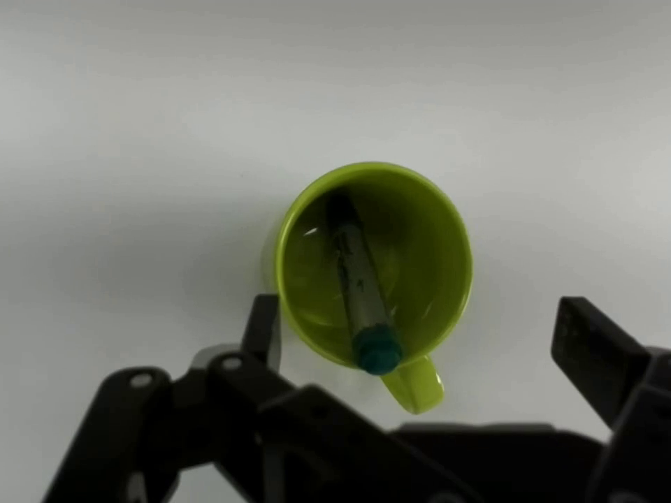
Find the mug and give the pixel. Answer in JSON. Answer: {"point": [437, 258]}
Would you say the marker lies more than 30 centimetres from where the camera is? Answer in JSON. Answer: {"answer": false}
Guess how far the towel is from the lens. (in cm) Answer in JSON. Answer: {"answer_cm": null}
